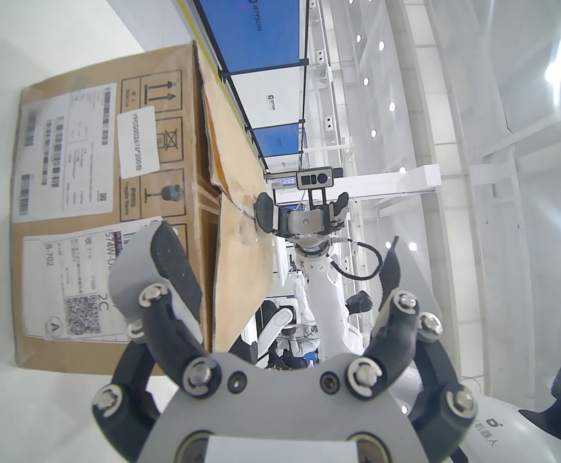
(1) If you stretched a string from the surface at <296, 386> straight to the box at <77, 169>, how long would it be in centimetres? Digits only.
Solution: 20
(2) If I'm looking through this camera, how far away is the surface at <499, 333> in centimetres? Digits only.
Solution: 398
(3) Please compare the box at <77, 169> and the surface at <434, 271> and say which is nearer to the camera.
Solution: box at <77, 169>
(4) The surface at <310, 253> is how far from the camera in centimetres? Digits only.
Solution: 40
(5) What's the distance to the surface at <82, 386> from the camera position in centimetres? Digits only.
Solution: 21
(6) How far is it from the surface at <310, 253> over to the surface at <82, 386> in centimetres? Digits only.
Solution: 34
